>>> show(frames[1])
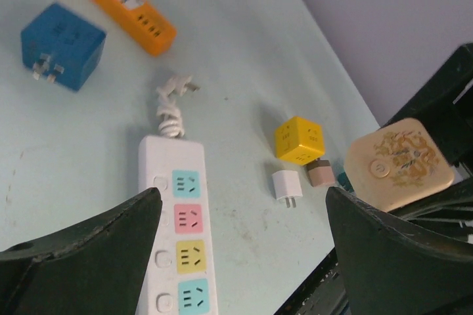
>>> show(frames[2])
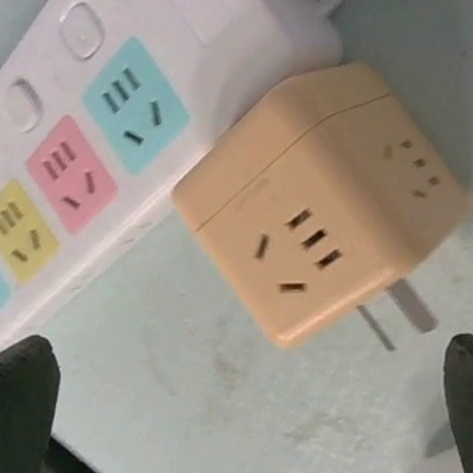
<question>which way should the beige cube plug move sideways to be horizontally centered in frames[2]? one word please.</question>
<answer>left</answer>
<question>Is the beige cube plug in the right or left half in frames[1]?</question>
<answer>right</answer>
